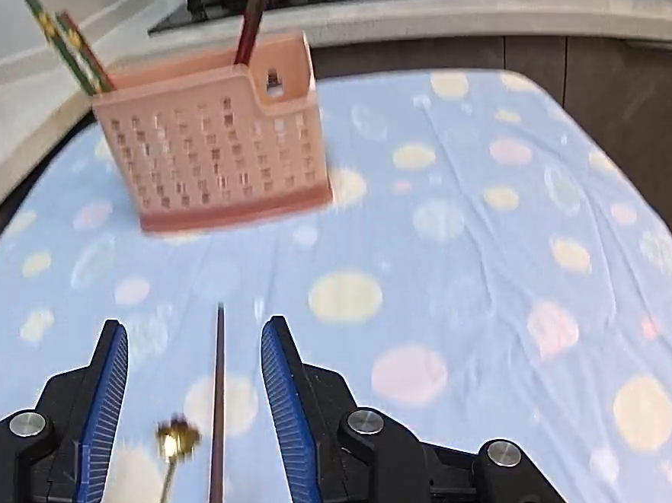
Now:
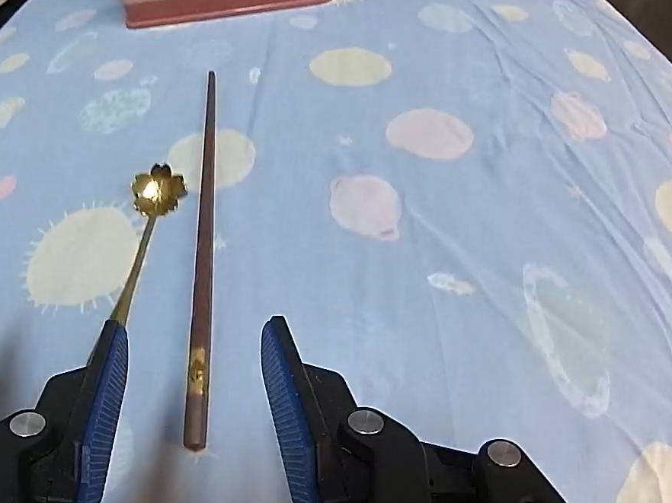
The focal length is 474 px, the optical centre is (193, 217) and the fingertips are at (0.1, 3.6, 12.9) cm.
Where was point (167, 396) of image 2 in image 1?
out of view
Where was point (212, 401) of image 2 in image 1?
out of view
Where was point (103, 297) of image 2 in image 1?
out of view
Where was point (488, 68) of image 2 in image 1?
[472, 285]
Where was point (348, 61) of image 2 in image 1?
[344, 289]
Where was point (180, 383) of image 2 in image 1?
out of view
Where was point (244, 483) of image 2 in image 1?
out of view
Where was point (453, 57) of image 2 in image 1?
[441, 274]
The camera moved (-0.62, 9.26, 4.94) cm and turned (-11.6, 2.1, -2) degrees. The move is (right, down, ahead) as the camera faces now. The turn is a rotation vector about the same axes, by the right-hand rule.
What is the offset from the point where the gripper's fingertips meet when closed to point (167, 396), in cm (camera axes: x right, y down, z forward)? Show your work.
In image 1: out of view, so can't triangulate
Depth ≈ 17.0 cm
Right of the camera ≈ -1.0 cm
Down from the camera ≈ 6.8 cm
Offset = (right, down, depth) - fingertips = (-1.0, 6.8, 17.0) - (0.1, 3.6, 12.9) = (-1.1, 3.2, 4.1) cm
Would the fingertips close on that exact spot? no
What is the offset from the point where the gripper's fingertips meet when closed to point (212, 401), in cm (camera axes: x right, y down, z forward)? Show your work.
In image 1: out of view, so can't triangulate
Depth ≈ 16.5 cm
Right of the camera ≈ 0.7 cm
Down from the camera ≈ 6.8 cm
Offset = (right, down, depth) - fingertips = (0.7, 6.8, 16.5) - (0.1, 3.6, 12.9) = (0.6, 3.2, 3.6) cm
Would the fingertips close on that exact spot? no
